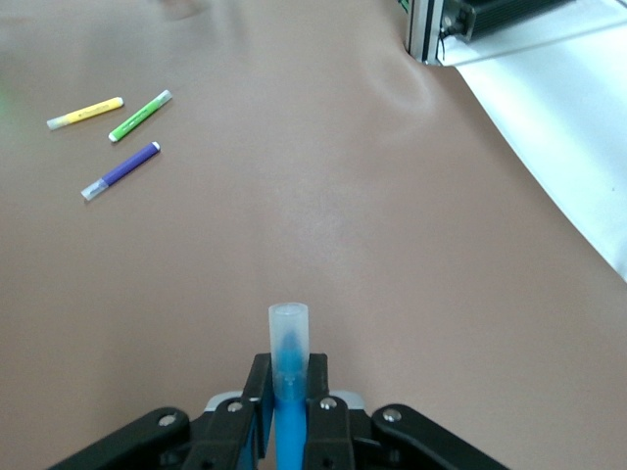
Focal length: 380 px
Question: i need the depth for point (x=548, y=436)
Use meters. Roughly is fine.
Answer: About 0.32 m

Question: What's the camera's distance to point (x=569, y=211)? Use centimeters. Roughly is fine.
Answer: About 45 cm

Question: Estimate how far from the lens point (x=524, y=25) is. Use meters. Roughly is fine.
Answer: About 0.67 m

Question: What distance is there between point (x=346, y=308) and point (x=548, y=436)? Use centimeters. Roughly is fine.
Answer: About 21 cm

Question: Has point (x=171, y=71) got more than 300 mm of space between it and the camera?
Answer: Yes

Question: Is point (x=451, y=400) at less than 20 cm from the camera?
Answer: No

